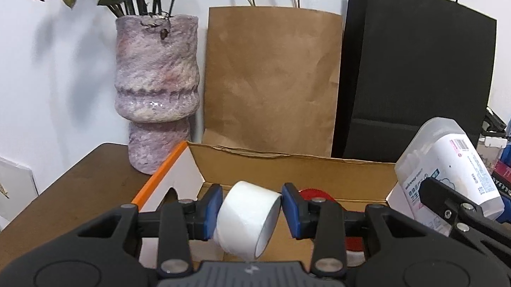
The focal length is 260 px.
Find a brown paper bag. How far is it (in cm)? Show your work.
Location: (272, 61)
Endpoints: (206, 48), (340, 58)
Apparent span = √((340 − 206)² + (58 − 48)²) = 134 px
Physical span ≈ 20.4 cm
Depth = focal length × physical span ÷ apparent span = 260 × 20.4 ÷ 134 = 39.6 cm
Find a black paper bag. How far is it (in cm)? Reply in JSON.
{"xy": [417, 54], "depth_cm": 30.4}
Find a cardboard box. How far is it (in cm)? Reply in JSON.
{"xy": [357, 184], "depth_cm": 35.2}
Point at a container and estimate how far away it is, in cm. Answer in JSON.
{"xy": [441, 152], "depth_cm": 13.8}
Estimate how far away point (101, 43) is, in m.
0.44
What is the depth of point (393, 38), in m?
0.30
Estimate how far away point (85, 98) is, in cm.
47.9
